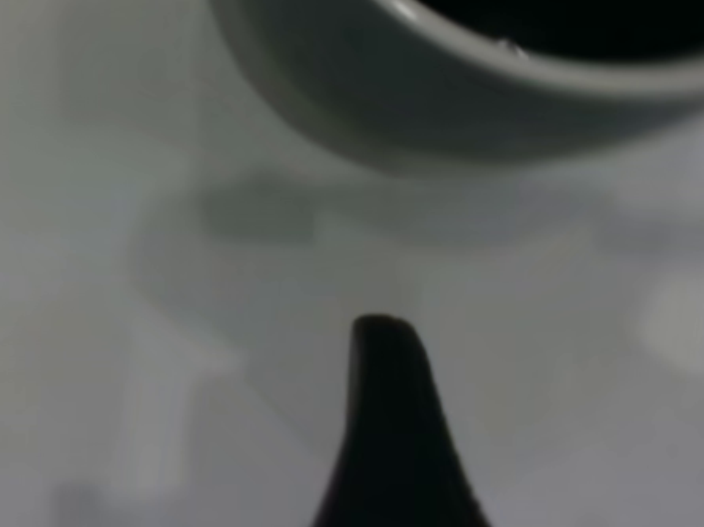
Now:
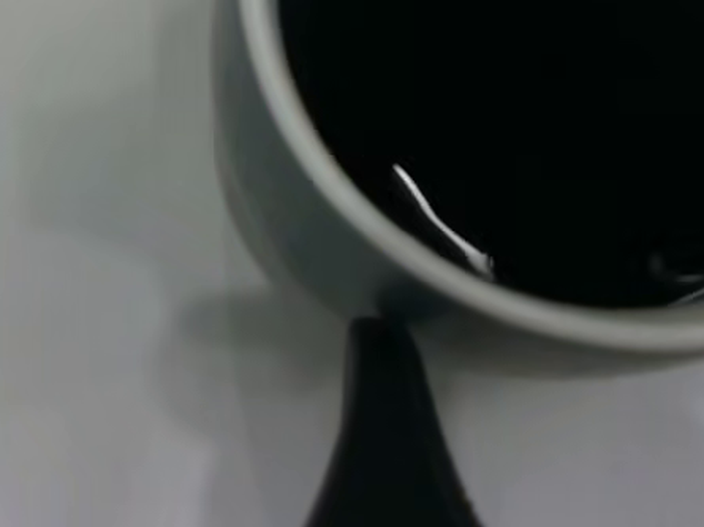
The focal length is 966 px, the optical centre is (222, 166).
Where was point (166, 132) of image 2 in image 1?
out of view
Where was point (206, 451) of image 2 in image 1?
out of view
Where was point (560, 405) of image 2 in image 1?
out of view
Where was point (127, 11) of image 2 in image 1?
out of view
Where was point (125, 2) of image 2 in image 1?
out of view
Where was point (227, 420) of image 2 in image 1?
out of view
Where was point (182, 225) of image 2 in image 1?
out of view
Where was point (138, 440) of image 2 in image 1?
out of view
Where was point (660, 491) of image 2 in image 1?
out of view
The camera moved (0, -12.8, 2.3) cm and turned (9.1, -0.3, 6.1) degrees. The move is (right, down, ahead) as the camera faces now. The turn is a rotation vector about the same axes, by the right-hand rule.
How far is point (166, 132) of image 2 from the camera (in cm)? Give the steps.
In image 1: out of view, so can't triangulate
Depth ≈ 19.1 cm
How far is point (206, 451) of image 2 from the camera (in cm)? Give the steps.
In image 1: out of view, so can't triangulate
Depth ≈ 18.1 cm
